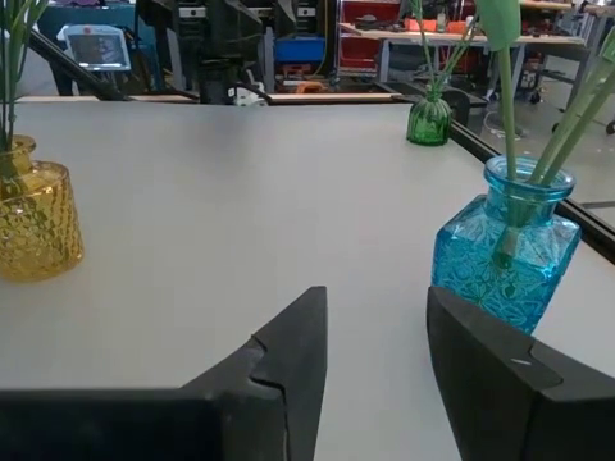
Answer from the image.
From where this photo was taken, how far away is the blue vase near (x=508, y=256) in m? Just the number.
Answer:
0.20
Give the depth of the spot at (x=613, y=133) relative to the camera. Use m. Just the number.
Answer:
3.52
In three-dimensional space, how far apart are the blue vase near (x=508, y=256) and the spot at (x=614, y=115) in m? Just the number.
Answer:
4.46
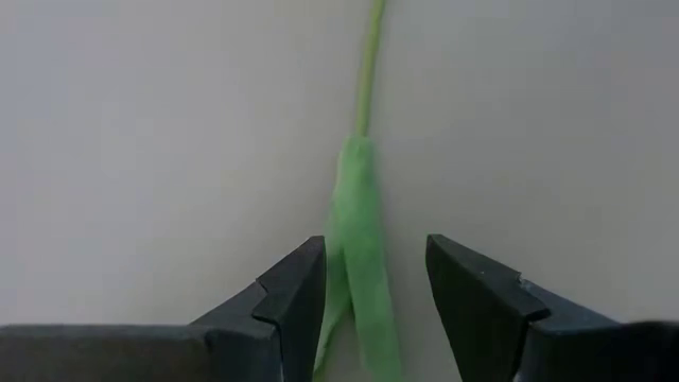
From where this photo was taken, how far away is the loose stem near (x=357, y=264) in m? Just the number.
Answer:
0.12
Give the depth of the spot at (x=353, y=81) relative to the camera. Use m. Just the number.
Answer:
0.13
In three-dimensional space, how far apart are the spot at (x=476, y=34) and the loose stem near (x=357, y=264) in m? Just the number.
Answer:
0.11
